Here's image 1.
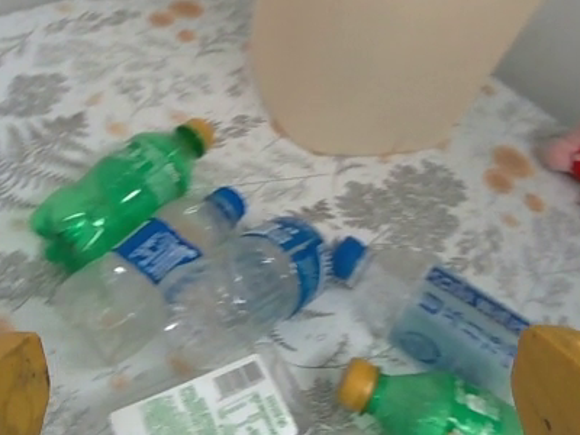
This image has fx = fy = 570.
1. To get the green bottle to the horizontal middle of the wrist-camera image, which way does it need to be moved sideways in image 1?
right
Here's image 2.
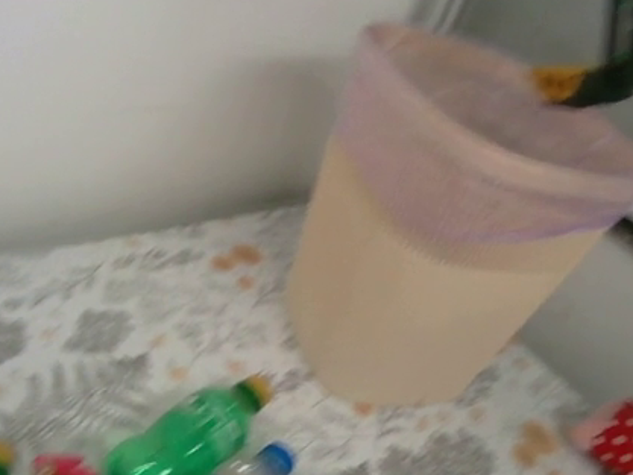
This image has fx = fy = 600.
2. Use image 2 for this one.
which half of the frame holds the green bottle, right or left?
left
